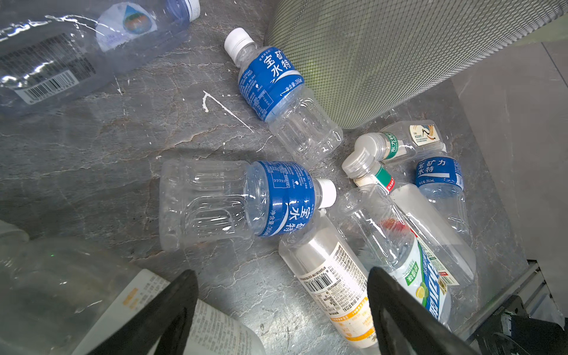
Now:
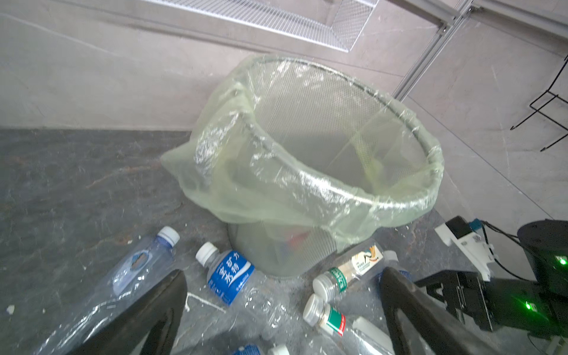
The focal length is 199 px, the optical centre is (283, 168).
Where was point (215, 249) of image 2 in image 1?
[250, 41]
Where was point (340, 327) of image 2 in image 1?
[388, 185]
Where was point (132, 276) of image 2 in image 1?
[127, 38]
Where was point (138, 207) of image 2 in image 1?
out of view
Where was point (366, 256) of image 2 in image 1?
[424, 131]
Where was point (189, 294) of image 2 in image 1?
[208, 94]
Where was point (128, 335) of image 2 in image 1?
on the gripper
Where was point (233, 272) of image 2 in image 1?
[285, 67]
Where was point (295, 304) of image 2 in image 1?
[332, 157]
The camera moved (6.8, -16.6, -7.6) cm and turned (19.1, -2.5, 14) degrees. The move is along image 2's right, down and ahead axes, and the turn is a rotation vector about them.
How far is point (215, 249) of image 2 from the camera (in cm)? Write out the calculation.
Match in image 1: (250, 41)
Lens distortion: small, but non-square pixels can throw off triangulation
Estimated depth: about 32.8 cm
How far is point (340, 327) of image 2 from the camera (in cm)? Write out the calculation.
Match in image 1: (388, 185)
Lens distortion: small, but non-square pixels can throw off triangulation
Estimated depth: about 31.1 cm
